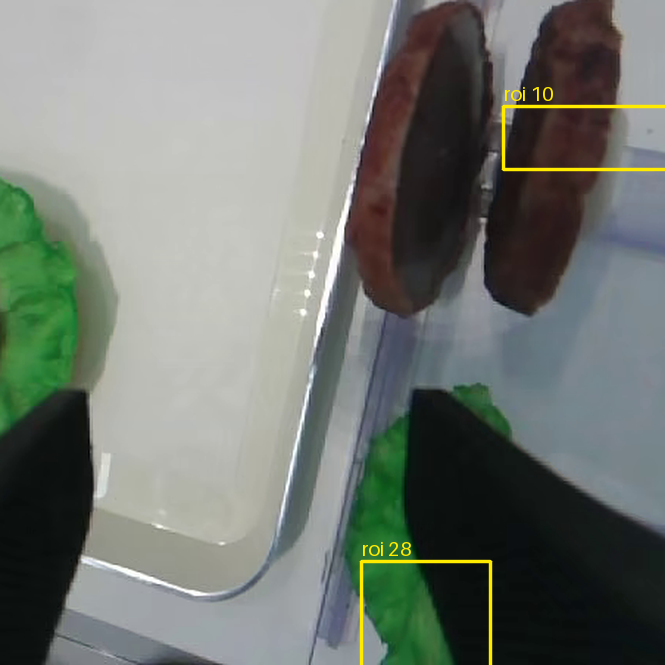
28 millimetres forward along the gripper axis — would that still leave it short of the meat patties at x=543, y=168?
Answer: yes
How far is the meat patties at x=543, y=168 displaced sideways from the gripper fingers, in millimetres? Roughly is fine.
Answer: 70 millimetres to the right
